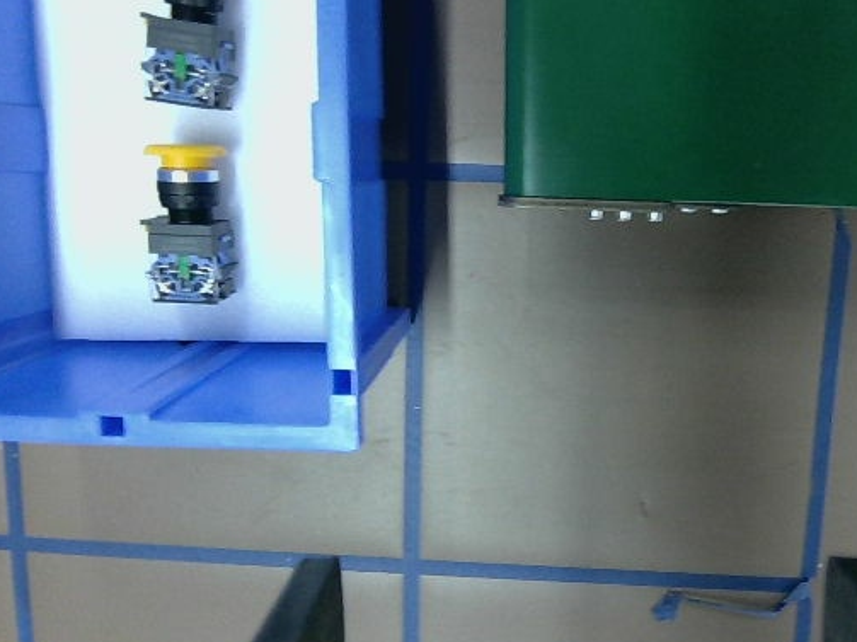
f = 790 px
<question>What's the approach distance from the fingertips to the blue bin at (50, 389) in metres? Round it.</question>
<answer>0.19 meters or so.</answer>
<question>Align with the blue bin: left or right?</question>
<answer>Left, as far as I can tell.</answer>
